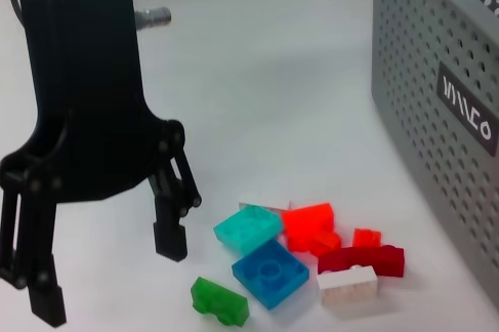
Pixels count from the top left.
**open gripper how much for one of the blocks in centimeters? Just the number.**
3.3

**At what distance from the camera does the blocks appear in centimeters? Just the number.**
36.1

